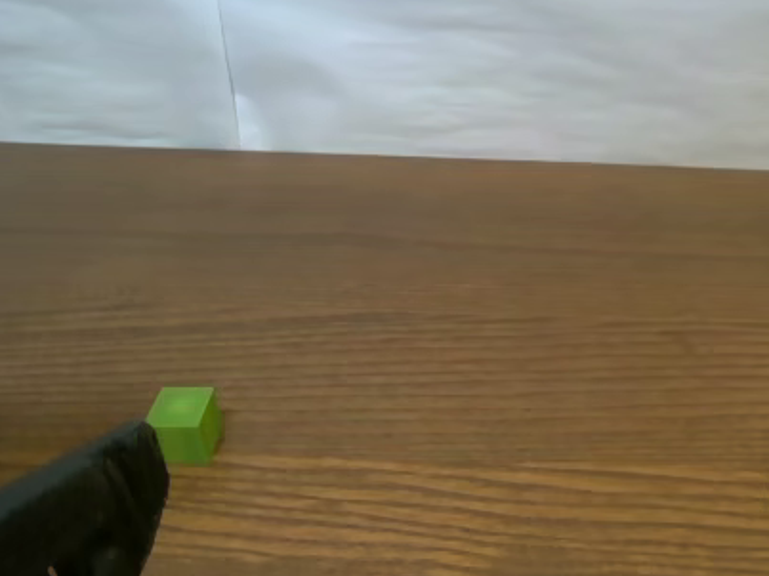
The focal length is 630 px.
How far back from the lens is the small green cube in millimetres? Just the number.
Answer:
301
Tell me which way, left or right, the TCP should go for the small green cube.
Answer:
left
